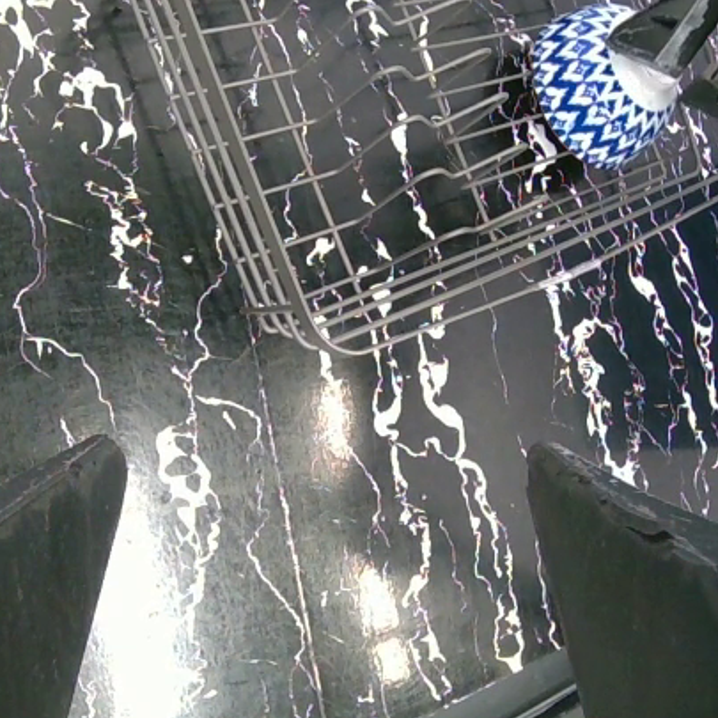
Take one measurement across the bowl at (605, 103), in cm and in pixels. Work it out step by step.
Actual span ≈ 10.5 cm
Edge pixels: (560, 18), (641, 149)
Span in the image = √((641 − 560)² + (149 − 18)²) = 154 px
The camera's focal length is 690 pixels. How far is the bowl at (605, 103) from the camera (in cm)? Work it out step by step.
Distance from the camera = focal length × actual span ÷ span in the image = 690 × 10.5 ÷ 154 = 47.0 cm
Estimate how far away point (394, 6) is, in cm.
45.4
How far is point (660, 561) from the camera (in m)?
0.09
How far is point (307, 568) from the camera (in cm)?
38.5
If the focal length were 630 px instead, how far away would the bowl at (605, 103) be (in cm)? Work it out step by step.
Distance from the camera = focal length × actual span ÷ span in the image = 630 × 10.5 ÷ 154 = 43.0 cm
